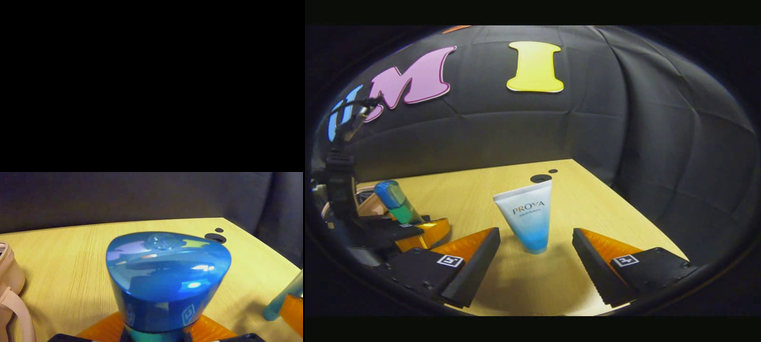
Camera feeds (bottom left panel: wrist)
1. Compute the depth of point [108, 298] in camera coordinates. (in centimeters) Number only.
18.9
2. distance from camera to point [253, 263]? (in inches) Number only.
10.1
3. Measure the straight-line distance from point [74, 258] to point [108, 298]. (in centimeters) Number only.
11.8
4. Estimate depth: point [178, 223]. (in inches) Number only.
15.2
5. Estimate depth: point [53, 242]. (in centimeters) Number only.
28.7
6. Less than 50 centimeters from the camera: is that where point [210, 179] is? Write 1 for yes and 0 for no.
1
